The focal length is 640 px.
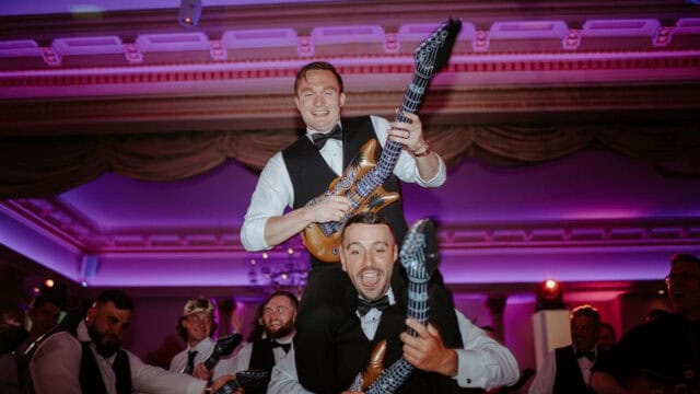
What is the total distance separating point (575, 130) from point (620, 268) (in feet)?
22.4

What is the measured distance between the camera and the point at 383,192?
2.60 meters

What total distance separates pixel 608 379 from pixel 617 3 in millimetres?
4194

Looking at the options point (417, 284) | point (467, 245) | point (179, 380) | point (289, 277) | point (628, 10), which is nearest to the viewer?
point (417, 284)

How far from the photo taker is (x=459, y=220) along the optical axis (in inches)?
483

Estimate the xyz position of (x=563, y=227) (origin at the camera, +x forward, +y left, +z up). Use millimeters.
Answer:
(12391, -4120, -580)

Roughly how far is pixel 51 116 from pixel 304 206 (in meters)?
5.40

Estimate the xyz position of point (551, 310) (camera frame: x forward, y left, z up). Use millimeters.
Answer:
(7609, -2388, -1339)

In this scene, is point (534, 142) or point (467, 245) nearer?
point (534, 142)

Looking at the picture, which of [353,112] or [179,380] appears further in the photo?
[353,112]

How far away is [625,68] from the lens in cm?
671

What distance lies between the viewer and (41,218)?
11383 millimetres

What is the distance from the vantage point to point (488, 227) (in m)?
12.4

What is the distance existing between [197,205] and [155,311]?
2989mm

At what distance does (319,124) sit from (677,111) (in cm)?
527

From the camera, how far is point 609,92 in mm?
6668

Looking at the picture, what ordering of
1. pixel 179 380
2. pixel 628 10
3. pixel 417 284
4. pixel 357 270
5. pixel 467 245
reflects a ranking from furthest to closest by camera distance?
pixel 467 245
pixel 628 10
pixel 179 380
pixel 357 270
pixel 417 284

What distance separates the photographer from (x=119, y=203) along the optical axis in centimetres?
1141

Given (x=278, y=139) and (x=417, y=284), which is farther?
(x=278, y=139)

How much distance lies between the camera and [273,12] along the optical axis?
6.32 meters

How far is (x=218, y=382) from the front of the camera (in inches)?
138

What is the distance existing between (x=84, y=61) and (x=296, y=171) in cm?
521

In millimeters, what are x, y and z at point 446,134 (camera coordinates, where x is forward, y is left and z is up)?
(6863, -1033, 671)
